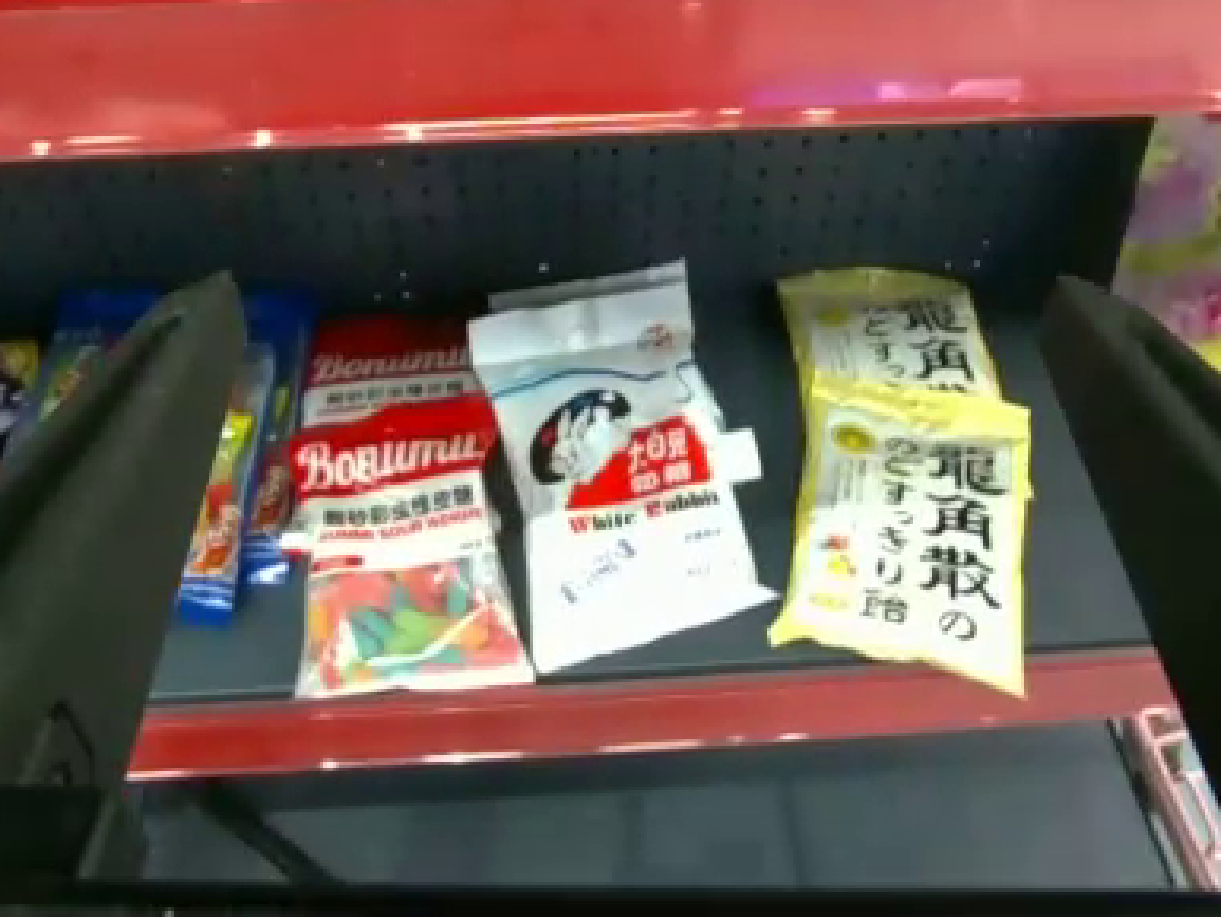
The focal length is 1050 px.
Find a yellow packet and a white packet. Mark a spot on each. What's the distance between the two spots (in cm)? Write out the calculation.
Yellow packet: at (911, 474), depth ~ 63.0 cm
White packet: at (610, 474), depth ~ 61.1 cm
Gap across the image ~ 18.3 cm
Depth gap = 63.0 - 61.1 = 1.9 cm
Total distance = sqrt(gap across the image**2 + depth gap**2) = sqrt(18.3**2 + 1.9**2) = 18.4 cm
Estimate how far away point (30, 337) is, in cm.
74.3
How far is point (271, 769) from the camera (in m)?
0.581
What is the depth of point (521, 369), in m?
0.647
